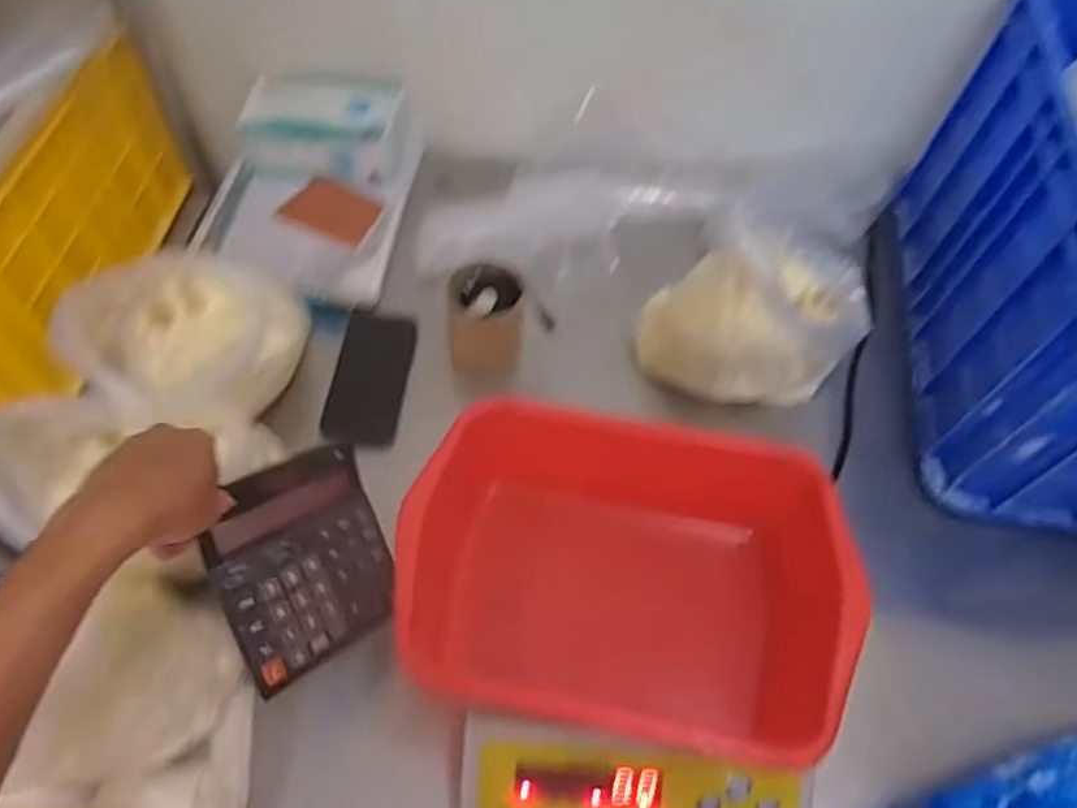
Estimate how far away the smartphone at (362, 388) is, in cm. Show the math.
Edge pixels: (389, 314), (355, 450)
True size across the line of sight ≈ 15.4 cm
Apparent size = sqrt((389 - 355)^2 + (450 - 314)^2) = 140 px
Focal length ≈ 730 px
Distance from the camera = focal length * true size / apparent size = 730 * 15.4 / 140 = 80.3 cm
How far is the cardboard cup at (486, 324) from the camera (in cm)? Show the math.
Edge pixels: (486, 263), (486, 385)
True size across the line of sight ≈ 13.0 cm
Apparent size = 385 - 263 = 122 px
Distance from the camera = focal length * true size / apparent size = 730 * 13.0 / 122 = 77.8 cm
